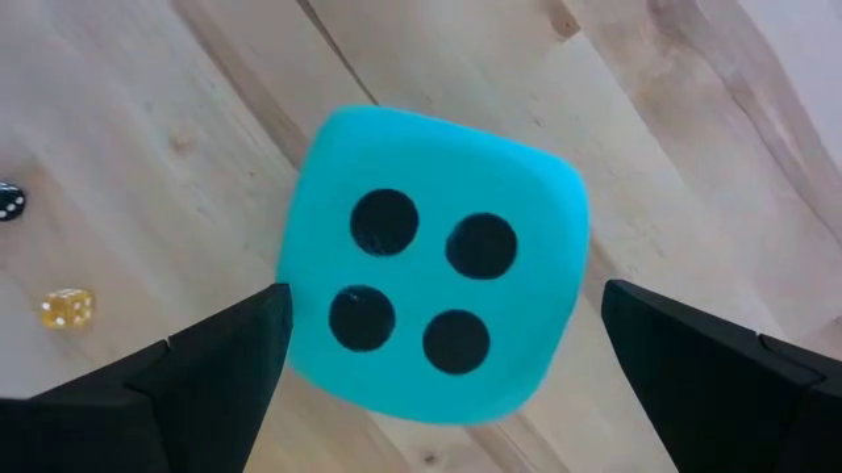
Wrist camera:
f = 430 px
Q: i need to know: does the soft orange-red die at (69, 302) go farther from the camera or closer to the camera when it's moved to the teal die at (430, 267)?
A: Closer
Q: would sliding the gripper to the right take it further from the soft orange-red die at (69, 302)? Write 1 for yes and 0 for no.
A: 1
Q: Seen from the wrist camera, is moving the teal die at (430, 267) toward the soft orange-red die at (69, 302) a move to the right or to the left?
A: Left
